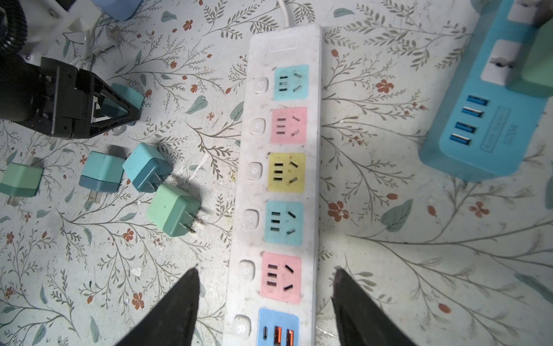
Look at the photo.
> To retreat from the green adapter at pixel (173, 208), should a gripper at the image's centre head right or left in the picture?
right
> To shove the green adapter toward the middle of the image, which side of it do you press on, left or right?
left
